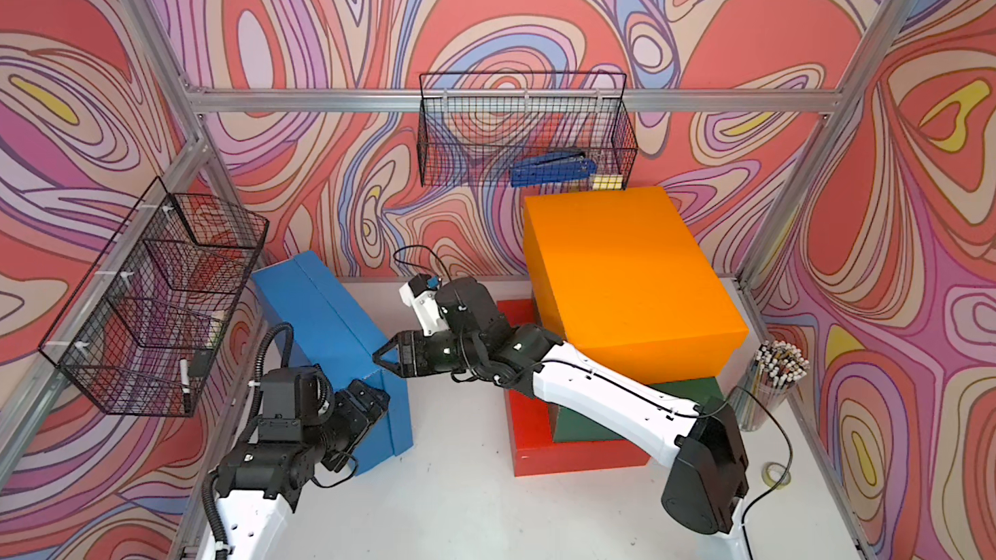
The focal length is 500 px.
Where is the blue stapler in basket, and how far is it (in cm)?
(534, 170), 83.0 cm
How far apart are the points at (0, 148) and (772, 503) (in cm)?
123.5
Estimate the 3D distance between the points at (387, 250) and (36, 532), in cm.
80.5
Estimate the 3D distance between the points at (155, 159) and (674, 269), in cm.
87.6
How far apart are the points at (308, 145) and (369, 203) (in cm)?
17.2
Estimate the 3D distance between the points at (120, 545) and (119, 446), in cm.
14.9
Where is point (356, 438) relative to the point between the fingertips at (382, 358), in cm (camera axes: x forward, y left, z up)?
-8.8, 1.7, -10.4
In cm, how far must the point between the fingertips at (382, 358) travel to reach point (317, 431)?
17.4
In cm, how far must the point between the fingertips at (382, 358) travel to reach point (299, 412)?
20.0
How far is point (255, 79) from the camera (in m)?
0.90
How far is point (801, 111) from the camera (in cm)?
94.8
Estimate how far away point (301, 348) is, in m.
0.77
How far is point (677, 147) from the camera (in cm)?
101.6
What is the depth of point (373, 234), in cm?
117.1
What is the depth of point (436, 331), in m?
0.71
